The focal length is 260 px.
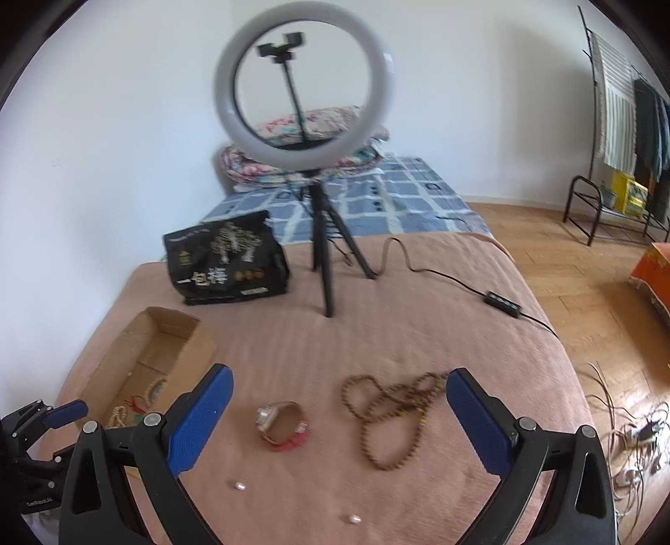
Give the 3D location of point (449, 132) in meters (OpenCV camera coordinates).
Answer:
(0.684, -0.963, 1.239)

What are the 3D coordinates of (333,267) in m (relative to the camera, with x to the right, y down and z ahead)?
(-0.008, -0.047, 0.505)

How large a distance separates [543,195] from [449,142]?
2.847 ft

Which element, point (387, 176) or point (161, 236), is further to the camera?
point (387, 176)

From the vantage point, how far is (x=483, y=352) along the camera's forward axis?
30.4cm

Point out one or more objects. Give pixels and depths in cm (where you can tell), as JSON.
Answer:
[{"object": "bangle", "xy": [282, 424]}, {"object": "pink blanket", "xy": [377, 336], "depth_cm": 35.9}]

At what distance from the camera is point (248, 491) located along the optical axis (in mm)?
203

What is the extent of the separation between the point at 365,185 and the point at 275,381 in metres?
0.834

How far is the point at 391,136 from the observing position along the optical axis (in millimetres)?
1312

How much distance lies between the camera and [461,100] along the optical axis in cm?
108.9

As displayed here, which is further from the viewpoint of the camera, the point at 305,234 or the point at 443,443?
the point at 305,234

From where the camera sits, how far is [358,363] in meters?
0.326

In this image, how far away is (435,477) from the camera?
0.649 ft

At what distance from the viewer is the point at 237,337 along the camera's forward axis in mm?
388

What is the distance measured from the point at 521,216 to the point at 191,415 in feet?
6.038

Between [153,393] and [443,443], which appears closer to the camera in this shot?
[443,443]

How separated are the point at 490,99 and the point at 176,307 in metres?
1.848

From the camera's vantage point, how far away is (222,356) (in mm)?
358
